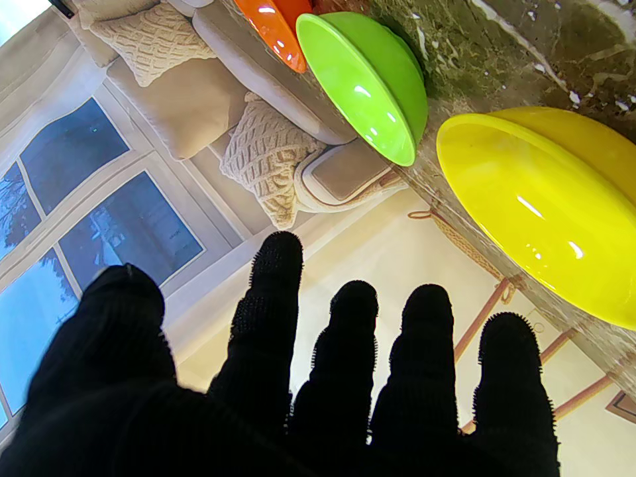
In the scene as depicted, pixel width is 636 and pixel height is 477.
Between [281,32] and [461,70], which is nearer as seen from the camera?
[461,70]

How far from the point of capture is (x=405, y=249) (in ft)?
1.918

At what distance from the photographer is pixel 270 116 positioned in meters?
0.689

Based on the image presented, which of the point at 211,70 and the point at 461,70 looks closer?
the point at 461,70

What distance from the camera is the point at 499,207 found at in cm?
24.9

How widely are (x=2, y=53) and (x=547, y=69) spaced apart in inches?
44.23

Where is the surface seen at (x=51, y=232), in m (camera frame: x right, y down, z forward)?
(-0.515, -0.012, 0.672)

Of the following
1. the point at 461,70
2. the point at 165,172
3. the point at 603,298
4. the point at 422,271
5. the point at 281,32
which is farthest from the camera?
the point at 165,172

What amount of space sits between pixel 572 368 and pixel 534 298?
11.4 cm

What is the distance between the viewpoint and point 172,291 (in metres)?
0.586

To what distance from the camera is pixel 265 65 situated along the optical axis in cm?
71.7

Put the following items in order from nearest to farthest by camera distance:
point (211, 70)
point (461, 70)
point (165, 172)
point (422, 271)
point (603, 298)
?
1. point (603, 298)
2. point (461, 70)
3. point (422, 271)
4. point (165, 172)
5. point (211, 70)

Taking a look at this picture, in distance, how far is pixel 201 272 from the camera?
58.2 cm

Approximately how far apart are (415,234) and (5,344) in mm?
751

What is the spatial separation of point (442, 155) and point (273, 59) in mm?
564

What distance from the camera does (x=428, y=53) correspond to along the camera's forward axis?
264 mm

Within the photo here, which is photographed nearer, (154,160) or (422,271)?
(422,271)

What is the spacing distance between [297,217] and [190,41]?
507 millimetres

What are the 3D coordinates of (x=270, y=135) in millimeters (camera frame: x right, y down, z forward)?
(-88, -190, 669)

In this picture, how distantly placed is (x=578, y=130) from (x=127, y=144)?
739 mm

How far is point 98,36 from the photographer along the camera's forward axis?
2.519ft

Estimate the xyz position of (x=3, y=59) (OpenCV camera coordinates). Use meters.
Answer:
(-0.743, -0.423, 0.816)

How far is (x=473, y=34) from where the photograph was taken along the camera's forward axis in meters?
0.214
